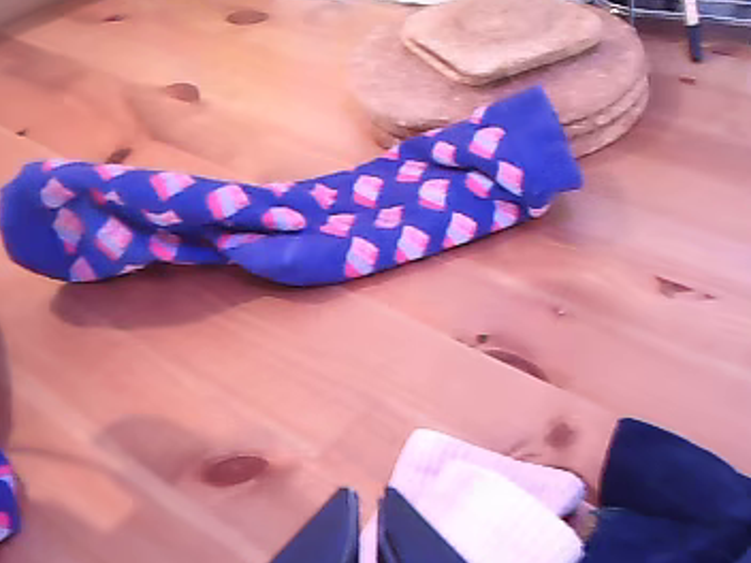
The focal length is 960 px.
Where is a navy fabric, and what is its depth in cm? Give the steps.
Location: (77, 220)
Edge pixels: (8, 249), (576, 164)
Apparent size = √((576 - 8)² + (249 - 164)²) = 574 px
True size ≈ 28.9 cm
Depth = focal length × true size / apparent size = 960 × 28.9 / 574 = 48.3 cm
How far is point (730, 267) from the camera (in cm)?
46.6
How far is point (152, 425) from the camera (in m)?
0.43
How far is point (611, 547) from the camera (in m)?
0.32
